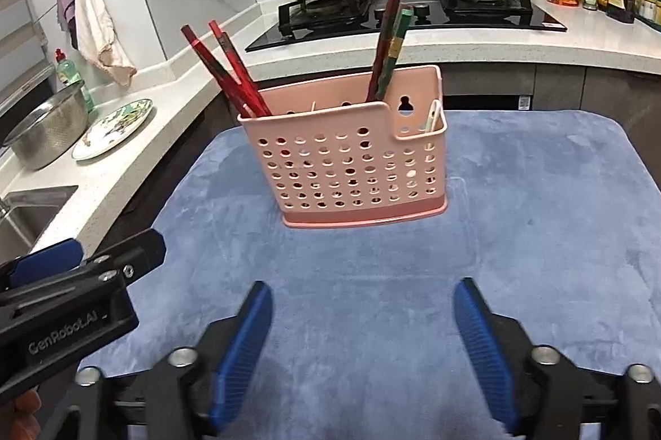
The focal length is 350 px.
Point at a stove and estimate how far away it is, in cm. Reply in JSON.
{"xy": [353, 13], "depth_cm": 82.8}
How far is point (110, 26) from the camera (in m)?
0.601
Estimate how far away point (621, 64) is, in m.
0.545
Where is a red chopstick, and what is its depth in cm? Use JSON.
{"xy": [249, 87], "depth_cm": 32.2}
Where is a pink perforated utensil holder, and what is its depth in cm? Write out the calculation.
Location: (347, 163)
Endpoints: (260, 162), (444, 139)
Span in the image = √((444 − 260)² + (162 − 139)²) = 185 px
Real span ≈ 17.6 cm
Depth = focal length × real span ÷ span in the image = 350 × 17.6 ÷ 185 = 33.3 cm
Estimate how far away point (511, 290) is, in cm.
29.1
